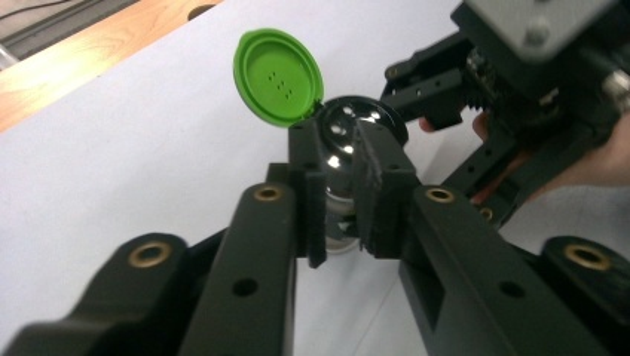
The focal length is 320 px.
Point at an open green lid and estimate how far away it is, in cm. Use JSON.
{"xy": [278, 76], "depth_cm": 14.2}
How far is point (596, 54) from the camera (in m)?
0.106
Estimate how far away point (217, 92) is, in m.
0.276
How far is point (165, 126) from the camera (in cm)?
25.3
